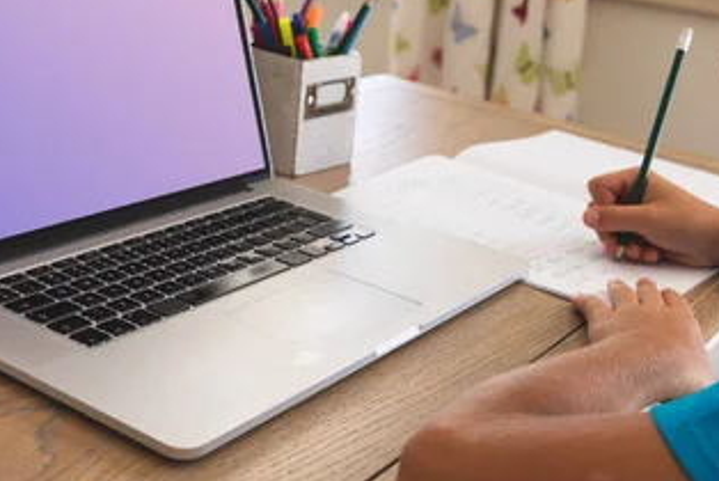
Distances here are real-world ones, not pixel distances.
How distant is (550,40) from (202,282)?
125 cm

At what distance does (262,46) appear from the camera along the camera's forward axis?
1.06 metres

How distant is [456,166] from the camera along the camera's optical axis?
1.13 m

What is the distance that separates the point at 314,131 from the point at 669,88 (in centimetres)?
35

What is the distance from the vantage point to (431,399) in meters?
0.67

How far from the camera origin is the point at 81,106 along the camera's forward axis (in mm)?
830

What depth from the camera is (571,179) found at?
114 centimetres

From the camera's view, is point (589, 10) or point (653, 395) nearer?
point (653, 395)

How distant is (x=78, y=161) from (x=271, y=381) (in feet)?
0.93

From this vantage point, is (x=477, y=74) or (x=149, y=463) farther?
(x=477, y=74)

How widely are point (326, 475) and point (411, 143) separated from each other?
2.26 ft

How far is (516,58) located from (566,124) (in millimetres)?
542

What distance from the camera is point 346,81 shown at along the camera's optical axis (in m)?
1.09

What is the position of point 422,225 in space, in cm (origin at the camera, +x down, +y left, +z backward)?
(-1, -6, -95)

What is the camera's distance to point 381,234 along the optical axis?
2.92 ft

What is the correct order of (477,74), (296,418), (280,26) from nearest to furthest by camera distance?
(296,418), (280,26), (477,74)

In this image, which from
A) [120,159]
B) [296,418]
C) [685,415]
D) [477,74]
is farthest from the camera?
[477,74]

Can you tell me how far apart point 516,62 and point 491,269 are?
3.61 ft

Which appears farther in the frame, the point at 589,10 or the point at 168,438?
the point at 589,10

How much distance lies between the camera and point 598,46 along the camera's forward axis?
77.0 inches

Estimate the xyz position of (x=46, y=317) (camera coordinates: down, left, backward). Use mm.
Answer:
(49, 198, -694)

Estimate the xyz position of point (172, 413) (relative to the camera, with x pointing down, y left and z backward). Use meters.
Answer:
(0.10, 0.10, -0.60)

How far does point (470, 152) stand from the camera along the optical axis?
3.90 ft
